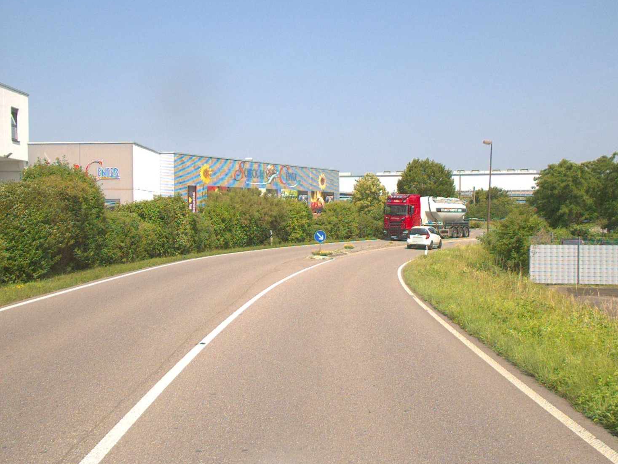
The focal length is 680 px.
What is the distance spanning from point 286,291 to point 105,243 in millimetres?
8564

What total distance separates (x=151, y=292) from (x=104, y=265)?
7.90 meters

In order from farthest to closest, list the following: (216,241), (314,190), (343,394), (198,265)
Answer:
(314,190), (216,241), (198,265), (343,394)

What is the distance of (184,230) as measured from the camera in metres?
31.7

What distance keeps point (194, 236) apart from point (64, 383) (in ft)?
90.3

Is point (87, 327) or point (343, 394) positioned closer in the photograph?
point (343, 394)

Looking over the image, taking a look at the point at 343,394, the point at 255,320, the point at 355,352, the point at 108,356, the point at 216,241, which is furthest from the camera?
the point at 216,241

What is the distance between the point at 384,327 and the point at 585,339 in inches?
140

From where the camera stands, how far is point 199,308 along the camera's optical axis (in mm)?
12946

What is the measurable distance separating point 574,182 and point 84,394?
62098 mm

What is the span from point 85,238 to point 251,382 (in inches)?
596

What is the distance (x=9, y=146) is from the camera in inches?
1774

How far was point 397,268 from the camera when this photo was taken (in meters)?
28.9

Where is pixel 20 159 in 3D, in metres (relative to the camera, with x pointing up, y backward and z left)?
(4.77, -46.60, 19.87)

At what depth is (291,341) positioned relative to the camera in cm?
961

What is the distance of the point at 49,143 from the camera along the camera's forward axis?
157 feet

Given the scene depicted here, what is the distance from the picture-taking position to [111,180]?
4785cm

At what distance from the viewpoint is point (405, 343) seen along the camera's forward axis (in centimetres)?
953

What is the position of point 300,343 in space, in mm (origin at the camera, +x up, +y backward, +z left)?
(-1471, -9410, 120)

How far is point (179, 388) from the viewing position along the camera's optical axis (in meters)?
6.66

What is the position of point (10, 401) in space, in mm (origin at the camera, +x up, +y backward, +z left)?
(-1412, -5934, 2612)

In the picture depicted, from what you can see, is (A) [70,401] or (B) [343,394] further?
(B) [343,394]

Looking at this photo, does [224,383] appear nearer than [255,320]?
Yes
